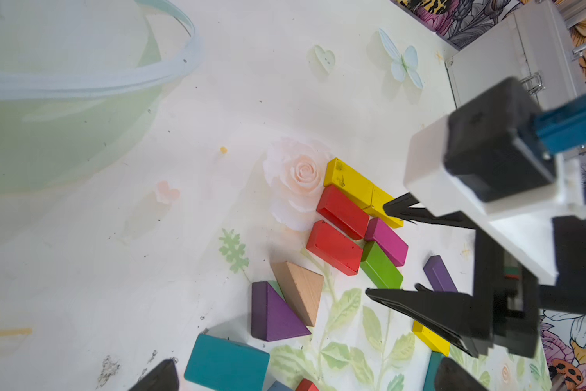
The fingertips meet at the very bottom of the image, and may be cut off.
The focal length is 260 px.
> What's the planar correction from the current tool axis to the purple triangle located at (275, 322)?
2.7 centimetres left, 6.4 centimetres down
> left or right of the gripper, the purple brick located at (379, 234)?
Right
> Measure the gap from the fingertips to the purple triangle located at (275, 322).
11.0 centimetres
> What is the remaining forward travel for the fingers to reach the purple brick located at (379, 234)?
20.9 centimetres
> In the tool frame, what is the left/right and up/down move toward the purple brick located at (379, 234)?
8.1 centimetres right, 5.9 centimetres down
